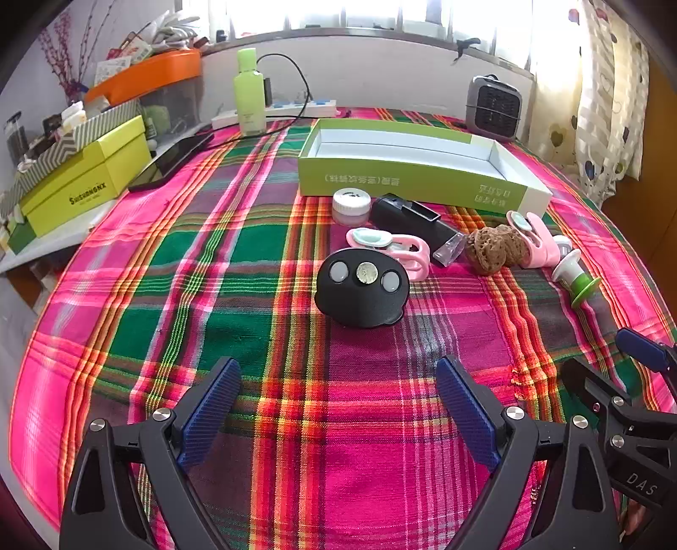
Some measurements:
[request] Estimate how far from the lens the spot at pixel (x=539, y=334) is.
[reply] Measured from the camera, the spot at pixel (x=539, y=334) is 0.122 m away.
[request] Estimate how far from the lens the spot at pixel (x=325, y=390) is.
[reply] Measured from the camera, the spot at pixel (x=325, y=390) is 0.109 m away.
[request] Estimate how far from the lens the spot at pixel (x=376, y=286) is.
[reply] Measured from the camera, the spot at pixel (x=376, y=286) is 0.124 m away.
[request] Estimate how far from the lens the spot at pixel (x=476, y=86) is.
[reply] Measured from the camera, the spot at pixel (x=476, y=86) is 0.336 m away.
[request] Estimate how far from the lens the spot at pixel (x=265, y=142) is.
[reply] Measured from the camera, the spot at pixel (x=265, y=142) is 0.320 m away.
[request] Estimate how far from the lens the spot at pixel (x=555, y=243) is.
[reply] Measured from the camera, the spot at pixel (x=555, y=243) is 0.149 m away.
